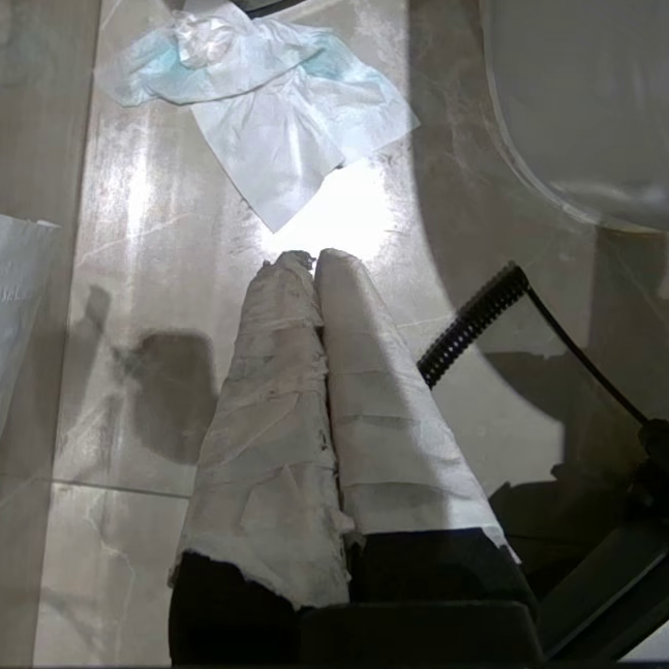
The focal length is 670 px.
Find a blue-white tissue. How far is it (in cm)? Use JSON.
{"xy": [299, 110], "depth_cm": 57.9}
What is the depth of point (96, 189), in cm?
59.2
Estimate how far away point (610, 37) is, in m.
0.407
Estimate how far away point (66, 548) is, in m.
0.604
